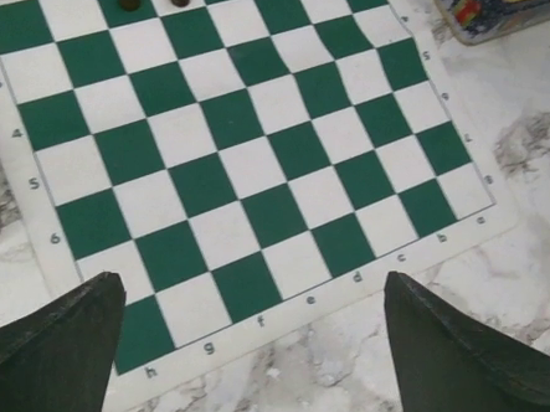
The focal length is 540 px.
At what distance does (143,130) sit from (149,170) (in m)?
0.028

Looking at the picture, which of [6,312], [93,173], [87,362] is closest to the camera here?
[87,362]

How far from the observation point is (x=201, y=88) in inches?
15.02

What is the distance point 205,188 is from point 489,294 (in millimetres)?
220

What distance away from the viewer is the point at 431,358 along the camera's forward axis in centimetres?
10.0

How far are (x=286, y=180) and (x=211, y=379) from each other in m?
0.141

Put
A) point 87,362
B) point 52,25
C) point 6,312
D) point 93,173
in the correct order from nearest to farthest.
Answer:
1. point 87,362
2. point 6,312
3. point 93,173
4. point 52,25

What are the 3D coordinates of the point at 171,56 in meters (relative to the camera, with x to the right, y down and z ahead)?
(-0.073, -0.106, 0.384)

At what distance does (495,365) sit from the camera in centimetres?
8.2

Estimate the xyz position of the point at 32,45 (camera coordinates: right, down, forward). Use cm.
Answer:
(-16.3, -10.8, 36.2)

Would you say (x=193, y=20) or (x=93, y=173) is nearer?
(x=93, y=173)

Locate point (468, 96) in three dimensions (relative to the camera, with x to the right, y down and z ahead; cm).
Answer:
(15.8, -8.9, 43.8)

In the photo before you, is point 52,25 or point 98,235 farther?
point 52,25

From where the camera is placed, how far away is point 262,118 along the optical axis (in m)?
0.386

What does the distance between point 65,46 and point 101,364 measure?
0.302 m

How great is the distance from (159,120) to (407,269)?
0.201m

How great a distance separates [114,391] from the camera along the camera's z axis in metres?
0.313

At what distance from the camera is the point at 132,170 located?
353mm

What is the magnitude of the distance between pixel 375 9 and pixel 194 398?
0.327 metres

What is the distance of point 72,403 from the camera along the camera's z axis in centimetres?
10.5

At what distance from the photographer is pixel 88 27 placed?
375mm

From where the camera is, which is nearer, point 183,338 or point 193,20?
point 183,338

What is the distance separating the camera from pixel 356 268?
1.215 ft
